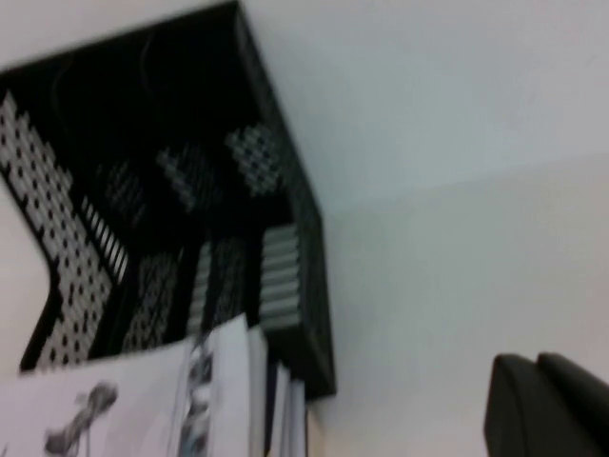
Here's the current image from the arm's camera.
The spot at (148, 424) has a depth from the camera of 0.401 metres.
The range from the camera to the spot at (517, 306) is 0.503 metres.
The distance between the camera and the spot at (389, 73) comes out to 0.562 metres.
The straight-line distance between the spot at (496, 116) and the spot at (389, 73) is 0.121 metres.
